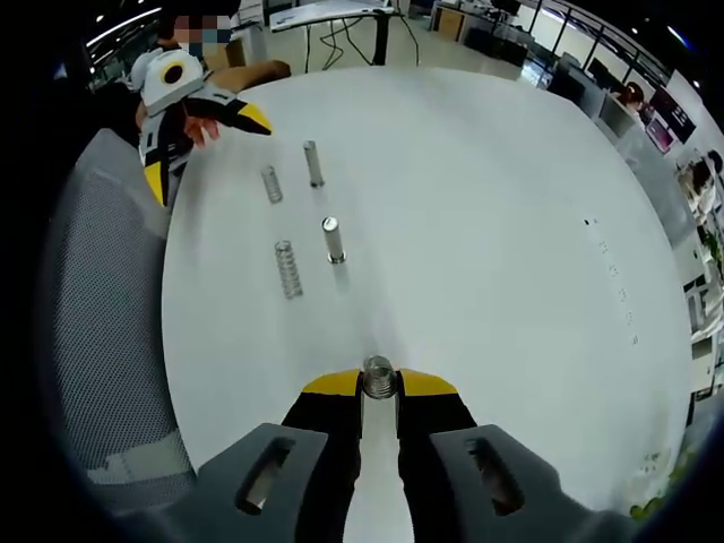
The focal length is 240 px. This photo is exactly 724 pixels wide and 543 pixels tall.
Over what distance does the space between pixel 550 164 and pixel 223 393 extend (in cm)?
54.7

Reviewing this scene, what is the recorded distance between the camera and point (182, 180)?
257mm

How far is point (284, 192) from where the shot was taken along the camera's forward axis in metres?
0.245

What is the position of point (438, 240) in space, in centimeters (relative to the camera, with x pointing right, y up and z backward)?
(6.5, 2.7, -22.7)

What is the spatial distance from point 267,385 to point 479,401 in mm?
179

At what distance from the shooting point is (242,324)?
188 mm

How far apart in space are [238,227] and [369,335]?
17.5 centimetres

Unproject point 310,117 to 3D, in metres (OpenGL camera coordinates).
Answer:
(-0.093, 0.231, -0.306)

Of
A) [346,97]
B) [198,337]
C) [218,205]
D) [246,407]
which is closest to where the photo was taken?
[246,407]

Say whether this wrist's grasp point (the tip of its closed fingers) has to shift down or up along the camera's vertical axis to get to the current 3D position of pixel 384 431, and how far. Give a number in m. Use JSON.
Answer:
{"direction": "down", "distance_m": 0.068}

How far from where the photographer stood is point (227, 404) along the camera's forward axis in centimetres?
15.8

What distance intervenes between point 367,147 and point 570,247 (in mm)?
299

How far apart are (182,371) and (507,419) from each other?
31.0 cm

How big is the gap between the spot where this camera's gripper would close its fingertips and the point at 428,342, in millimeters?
77

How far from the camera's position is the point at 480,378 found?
177 mm

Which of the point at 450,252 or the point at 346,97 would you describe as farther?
the point at 346,97

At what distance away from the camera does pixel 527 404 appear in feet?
0.540

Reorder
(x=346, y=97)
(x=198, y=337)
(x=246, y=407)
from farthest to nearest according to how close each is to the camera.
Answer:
(x=346, y=97), (x=198, y=337), (x=246, y=407)

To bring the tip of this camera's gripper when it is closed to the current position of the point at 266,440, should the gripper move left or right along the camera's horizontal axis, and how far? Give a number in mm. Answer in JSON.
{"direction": "left", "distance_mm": 34}

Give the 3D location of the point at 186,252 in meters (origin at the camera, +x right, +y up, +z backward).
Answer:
(-0.210, 0.017, -0.213)

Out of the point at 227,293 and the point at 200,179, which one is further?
the point at 200,179

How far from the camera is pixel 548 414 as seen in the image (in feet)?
0.519

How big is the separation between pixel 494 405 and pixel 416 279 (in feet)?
0.452

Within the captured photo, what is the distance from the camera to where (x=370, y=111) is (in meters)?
0.314

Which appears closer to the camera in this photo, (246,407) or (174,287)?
(246,407)

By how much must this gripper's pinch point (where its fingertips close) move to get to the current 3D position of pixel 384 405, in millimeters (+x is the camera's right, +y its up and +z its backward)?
(6, -47, -42)

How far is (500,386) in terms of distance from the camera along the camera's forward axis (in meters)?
0.173
